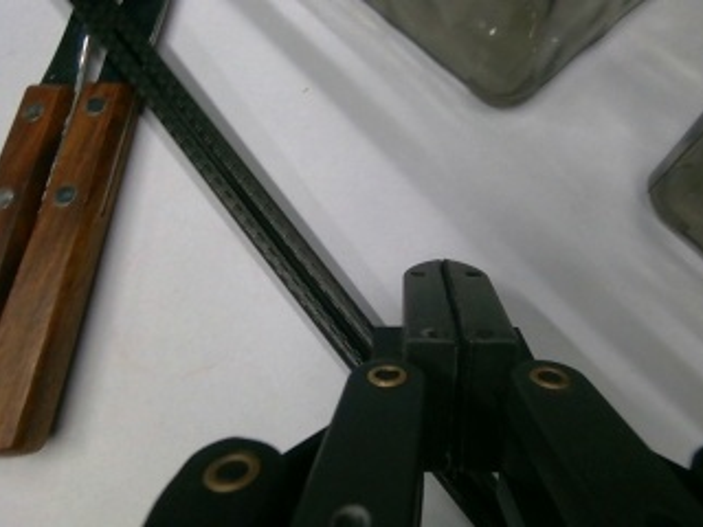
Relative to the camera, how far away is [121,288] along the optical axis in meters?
0.13

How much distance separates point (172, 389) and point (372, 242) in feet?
0.19

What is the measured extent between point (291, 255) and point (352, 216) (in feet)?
0.06

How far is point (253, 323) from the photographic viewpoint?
0.388 feet

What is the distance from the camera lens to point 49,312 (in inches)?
4.58

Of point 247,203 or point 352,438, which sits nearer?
point 352,438

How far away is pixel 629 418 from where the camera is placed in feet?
0.32

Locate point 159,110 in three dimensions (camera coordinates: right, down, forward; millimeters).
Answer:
(-53, -42, 137)

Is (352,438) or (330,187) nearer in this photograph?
(352,438)

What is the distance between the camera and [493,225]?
11.5 centimetres

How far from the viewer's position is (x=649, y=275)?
10.5 centimetres

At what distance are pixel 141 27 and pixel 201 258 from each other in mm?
77

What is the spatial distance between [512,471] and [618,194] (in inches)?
3.06

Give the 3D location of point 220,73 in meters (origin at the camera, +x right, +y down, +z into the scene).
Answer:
(-0.038, -0.056, 0.145)

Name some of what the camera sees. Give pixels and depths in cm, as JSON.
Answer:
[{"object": "long black chopstick", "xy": [225, 174], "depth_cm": 12.9}]

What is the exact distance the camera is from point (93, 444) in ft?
0.38

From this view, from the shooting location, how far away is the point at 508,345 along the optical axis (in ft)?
0.23

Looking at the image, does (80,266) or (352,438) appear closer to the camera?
(352,438)
